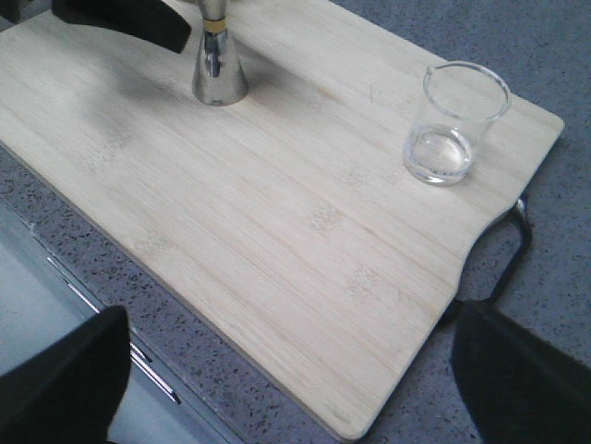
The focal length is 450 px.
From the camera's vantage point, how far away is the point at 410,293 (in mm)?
248

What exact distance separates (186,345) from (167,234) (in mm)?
62

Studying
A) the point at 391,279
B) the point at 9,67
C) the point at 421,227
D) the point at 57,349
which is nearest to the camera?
the point at 57,349

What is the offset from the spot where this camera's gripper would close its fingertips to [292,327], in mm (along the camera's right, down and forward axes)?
(-4, 27, 114)

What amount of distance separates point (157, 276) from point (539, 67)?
361mm

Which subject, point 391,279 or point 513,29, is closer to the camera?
point 391,279

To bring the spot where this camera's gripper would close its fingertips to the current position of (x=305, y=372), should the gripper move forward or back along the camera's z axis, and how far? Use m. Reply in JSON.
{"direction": "forward", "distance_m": 0.102}

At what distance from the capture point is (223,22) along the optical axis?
11.36 inches

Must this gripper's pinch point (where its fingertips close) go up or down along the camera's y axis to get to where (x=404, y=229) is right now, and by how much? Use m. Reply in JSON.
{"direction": "up", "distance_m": 0.021}

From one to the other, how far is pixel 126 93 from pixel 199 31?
0.279 ft

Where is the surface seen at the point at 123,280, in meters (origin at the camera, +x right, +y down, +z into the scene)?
(-0.100, 0.039, 0.259)

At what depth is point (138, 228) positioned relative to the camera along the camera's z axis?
0.26 meters

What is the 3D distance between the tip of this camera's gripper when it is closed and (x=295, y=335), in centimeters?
11.6

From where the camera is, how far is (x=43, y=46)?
1.118 ft

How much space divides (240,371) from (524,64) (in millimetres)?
350

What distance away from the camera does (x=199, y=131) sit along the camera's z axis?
0.999ft

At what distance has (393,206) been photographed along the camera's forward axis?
0.28 metres

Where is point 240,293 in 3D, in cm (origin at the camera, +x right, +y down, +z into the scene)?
(-3.1, 4.3, 24.0)

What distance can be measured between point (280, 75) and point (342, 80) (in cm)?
4.7

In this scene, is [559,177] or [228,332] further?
[559,177]

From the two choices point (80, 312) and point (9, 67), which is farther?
point (9, 67)

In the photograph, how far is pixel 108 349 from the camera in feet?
0.32

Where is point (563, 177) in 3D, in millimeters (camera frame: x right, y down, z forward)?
(190, -25, 328)

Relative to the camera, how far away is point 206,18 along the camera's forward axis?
0.925 feet

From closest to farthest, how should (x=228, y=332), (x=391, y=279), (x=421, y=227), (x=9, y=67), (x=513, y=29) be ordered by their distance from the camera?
(x=228, y=332), (x=391, y=279), (x=421, y=227), (x=9, y=67), (x=513, y=29)

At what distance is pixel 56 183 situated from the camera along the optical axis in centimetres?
27.6

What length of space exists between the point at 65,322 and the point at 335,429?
16.8 cm
